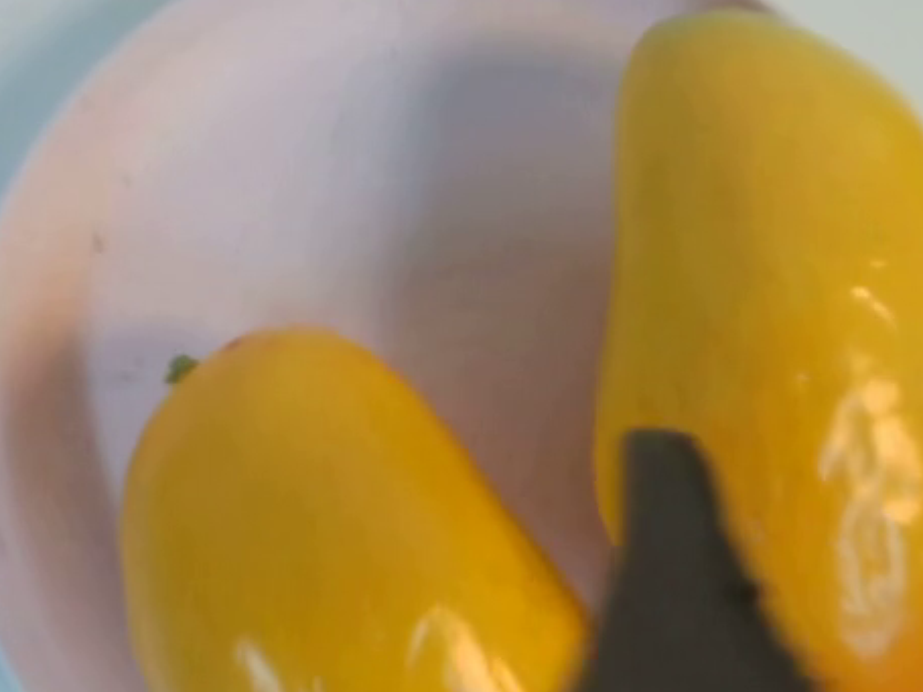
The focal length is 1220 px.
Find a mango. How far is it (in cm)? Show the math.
Position in the image: (800, 325)
Endpoints: (797, 29), (797, 656)
Apparent size = 656 - 29 = 627 px
Physical size ≈ 9.2 cm
Distance from the camera = focal length · physical size / apparent size = 1220 · 9.2 / 627 = 17.9 cm
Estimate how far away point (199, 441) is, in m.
0.191
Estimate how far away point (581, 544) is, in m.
0.238
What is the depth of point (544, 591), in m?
0.196
